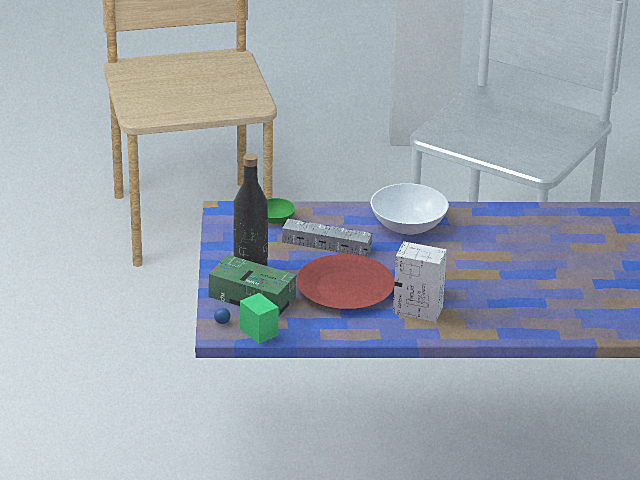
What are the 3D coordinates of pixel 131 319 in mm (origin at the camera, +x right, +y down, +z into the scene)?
(-516, 218, 4967)

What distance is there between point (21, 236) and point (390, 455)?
56.52 inches

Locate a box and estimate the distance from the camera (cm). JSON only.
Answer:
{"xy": [419, 281], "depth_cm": 389.2}

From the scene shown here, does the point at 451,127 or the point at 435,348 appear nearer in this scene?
the point at 435,348

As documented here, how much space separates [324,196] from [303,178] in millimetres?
124

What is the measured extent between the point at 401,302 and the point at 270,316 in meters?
0.299

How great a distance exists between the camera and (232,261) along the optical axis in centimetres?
400.7

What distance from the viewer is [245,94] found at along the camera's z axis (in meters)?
5.105

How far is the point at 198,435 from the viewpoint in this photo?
14.921 feet

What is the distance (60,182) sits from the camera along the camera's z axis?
557.4 centimetres

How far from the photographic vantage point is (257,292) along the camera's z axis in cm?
392.6

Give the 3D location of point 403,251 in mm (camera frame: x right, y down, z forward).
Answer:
(179, 25, 3890)

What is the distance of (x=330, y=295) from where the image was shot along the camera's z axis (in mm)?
4006

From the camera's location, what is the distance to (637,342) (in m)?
3.885

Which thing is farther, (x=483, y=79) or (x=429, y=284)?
(x=483, y=79)

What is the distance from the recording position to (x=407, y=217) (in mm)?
4288

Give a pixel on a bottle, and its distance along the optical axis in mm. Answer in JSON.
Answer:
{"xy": [251, 216], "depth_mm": 3959}

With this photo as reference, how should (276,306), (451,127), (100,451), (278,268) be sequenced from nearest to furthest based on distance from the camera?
(276,306) < (278,268) < (100,451) < (451,127)

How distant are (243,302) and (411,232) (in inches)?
20.75
